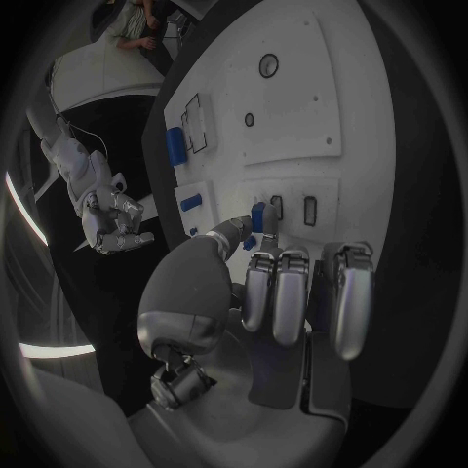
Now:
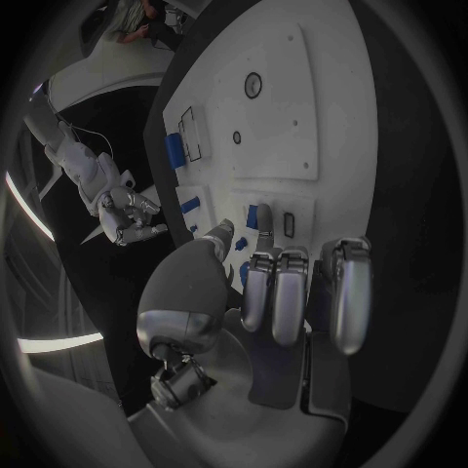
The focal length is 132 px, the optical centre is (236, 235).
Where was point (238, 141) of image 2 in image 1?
[250, 124]
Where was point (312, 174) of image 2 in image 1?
[336, 149]
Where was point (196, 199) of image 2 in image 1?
[198, 196]
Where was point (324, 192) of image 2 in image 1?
[347, 171]
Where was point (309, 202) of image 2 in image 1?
[333, 181]
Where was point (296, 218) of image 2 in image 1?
[319, 202]
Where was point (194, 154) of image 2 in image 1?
[198, 144]
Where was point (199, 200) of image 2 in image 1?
[201, 197]
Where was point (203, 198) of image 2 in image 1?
[206, 194]
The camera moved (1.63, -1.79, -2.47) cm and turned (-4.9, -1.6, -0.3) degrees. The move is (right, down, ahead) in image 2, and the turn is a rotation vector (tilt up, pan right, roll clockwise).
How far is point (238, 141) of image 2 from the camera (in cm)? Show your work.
In image 1: (250, 124)
Lens distortion: too large to triangulate
Depth by eye ≈ 13.3 cm
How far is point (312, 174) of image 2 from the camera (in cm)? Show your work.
In image 1: (336, 149)
Lens distortion: too large to triangulate
Depth by eye ≈ 9.4 cm
